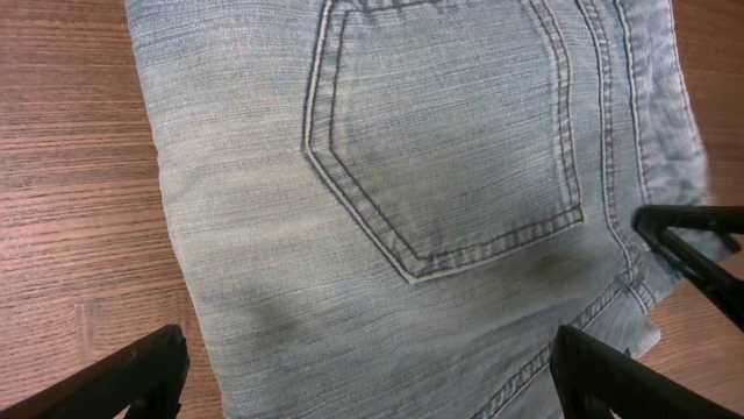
[INFO] the back pocket left-right offset from the fingertips: right by 3.7 centimeters
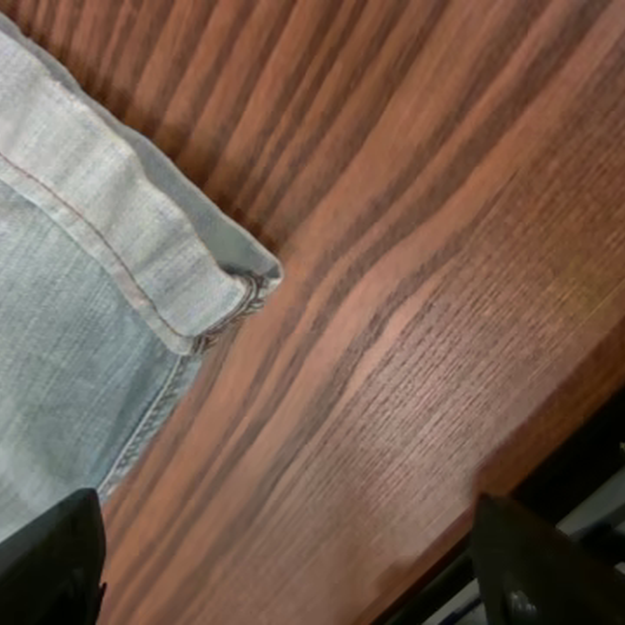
[INFO] the denim left-right offset from the fingertips: left by 8.6 centimeters
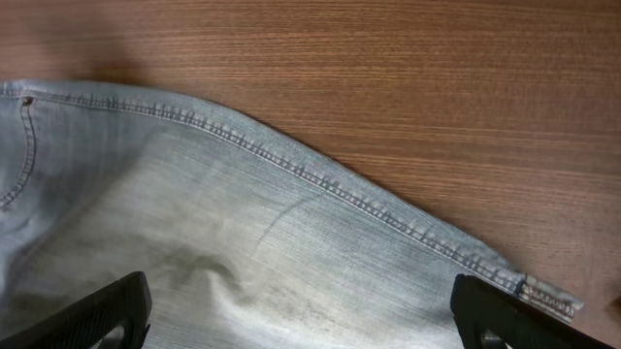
[INFO] the denim shorts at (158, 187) left-right offset from the fingertips: left by 12.5 centimeters
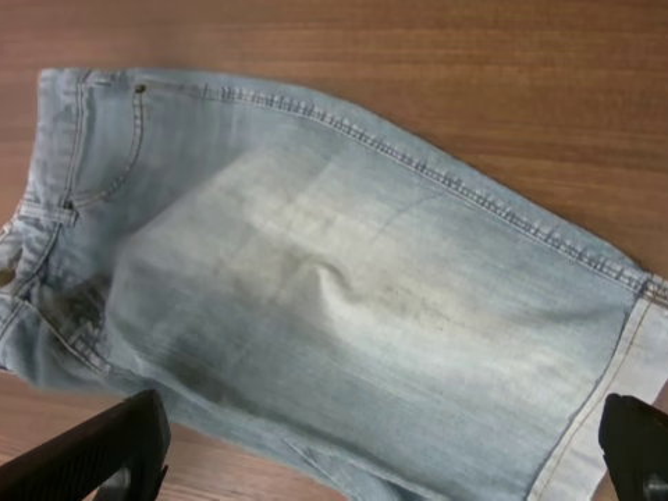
[INFO] the denim shorts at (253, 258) left-right offset from the fingertips: left by 11.0 centimeters
